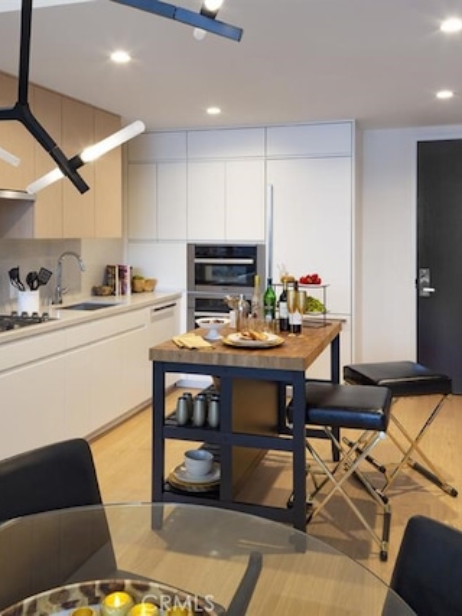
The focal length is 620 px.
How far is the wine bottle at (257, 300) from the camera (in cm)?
329.4
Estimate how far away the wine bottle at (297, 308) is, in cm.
323.8
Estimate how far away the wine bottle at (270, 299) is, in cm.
339.5
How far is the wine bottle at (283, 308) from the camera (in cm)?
328.5
